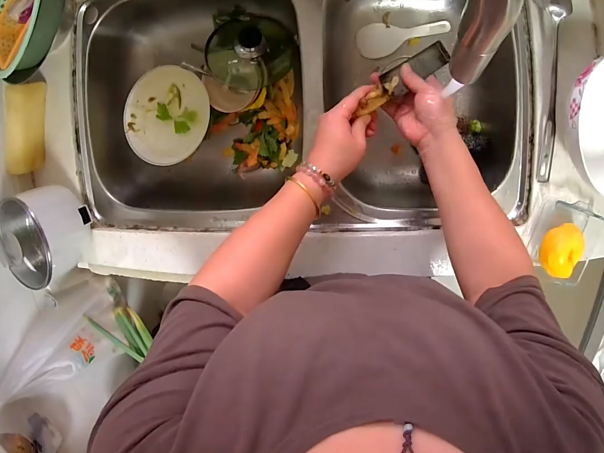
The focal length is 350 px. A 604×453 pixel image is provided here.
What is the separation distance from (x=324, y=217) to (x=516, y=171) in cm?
31.4

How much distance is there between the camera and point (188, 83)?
576mm

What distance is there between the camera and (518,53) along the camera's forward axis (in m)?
0.40

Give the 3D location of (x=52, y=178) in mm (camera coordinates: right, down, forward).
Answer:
(-488, -75, 541)

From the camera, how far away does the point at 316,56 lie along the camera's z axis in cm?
44.7

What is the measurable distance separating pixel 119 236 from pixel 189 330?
0.36m

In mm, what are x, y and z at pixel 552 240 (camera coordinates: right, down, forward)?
(369, 33, 414)

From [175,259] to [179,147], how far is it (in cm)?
20.6

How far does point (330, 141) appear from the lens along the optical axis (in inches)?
15.60

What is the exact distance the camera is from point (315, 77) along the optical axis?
0.46 m

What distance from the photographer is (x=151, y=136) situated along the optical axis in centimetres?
61.1

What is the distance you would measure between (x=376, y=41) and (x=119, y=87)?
526 millimetres

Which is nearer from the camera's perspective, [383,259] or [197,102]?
[383,259]

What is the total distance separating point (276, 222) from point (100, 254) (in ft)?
1.35

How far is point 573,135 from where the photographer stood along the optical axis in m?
0.33

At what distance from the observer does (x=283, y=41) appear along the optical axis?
0.57m

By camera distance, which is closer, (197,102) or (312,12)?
(312,12)

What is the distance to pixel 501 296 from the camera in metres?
0.33

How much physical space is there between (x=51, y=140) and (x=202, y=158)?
1.047 ft

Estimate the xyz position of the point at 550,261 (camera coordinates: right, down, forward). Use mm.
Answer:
(371, 67, 421)
